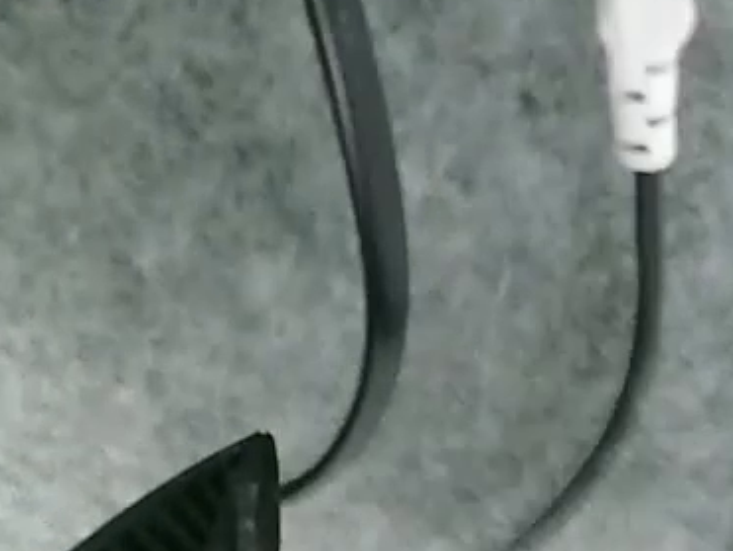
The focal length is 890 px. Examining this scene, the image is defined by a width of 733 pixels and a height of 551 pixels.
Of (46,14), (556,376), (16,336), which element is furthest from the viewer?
(556,376)

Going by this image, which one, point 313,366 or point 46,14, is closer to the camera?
point 46,14

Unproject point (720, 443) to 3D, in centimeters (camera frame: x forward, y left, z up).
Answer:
(17.4, -6.8, -3.2)

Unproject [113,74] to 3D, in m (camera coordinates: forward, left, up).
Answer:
(0.117, 0.033, 0.027)

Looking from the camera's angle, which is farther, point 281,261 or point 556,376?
point 556,376

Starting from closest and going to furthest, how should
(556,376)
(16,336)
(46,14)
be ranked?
(46,14), (16,336), (556,376)

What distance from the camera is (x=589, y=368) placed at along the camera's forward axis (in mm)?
158

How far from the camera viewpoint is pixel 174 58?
0.12 metres

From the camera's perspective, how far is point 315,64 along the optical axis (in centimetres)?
12.1

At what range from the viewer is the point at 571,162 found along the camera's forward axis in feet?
0.45

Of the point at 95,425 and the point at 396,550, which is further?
the point at 396,550

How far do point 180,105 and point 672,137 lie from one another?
0.07m

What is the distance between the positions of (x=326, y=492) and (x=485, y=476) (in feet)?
0.10

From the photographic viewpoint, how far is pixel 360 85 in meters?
0.12

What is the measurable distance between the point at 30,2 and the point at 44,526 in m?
0.09

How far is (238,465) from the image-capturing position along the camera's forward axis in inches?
4.55

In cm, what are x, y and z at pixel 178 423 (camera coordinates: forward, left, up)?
(14.9, 3.2, -2.5)

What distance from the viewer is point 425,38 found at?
0.12m

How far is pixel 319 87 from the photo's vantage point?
0.12 metres

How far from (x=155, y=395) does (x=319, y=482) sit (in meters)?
0.04

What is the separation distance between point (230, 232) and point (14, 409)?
0.153ft

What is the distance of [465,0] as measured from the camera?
120mm
